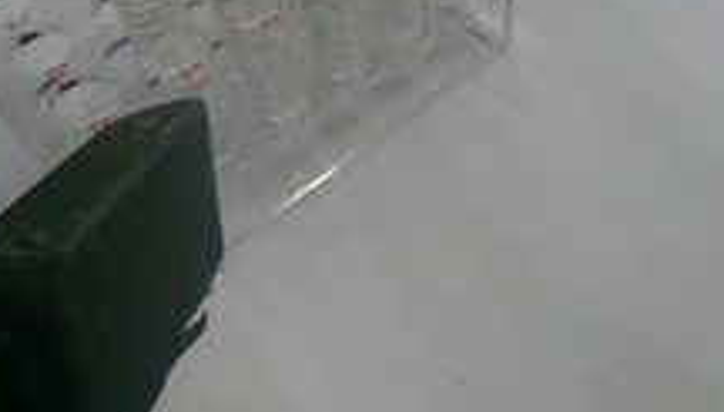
How far do you reckon the spot at pixel (685, 212) is from the spot at pixel (390, 139) (inches)? Just the number.
Answer:
4
From where the camera is, is the spot at pixel (668, 11) the more distant one compared to the spot at pixel (397, 21)? (Y/N)
Answer:
Y
Judging from the image, how far is the spot at pixel (383, 65) from the spot at pixel (668, 11) (inches)? Just the number.
Answer:
5
What depth does the camera see the spot at pixel (424, 286) at (inches)? Just the number.
Answer:
9
As seen in the photo, which lies farther from the camera: the spot at pixel (551, 58) or the spot at pixel (685, 212)?
Answer:
spot at pixel (551, 58)
